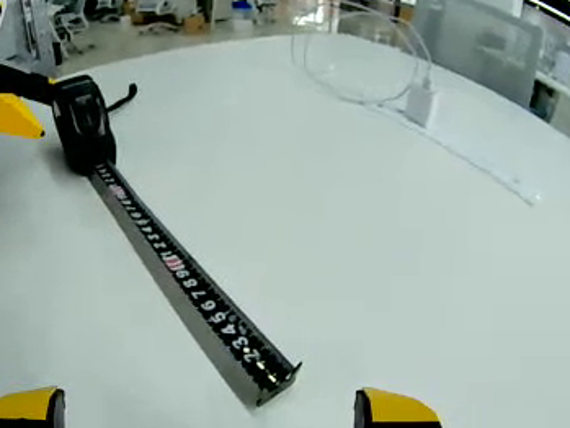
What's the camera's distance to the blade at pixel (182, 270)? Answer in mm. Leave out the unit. 203
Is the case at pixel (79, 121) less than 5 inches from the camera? No.
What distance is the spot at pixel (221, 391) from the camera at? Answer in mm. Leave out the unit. 156
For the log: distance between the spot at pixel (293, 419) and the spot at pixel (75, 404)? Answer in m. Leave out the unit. 0.11
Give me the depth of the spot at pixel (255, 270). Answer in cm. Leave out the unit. 22
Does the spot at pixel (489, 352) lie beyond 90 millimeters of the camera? Yes.
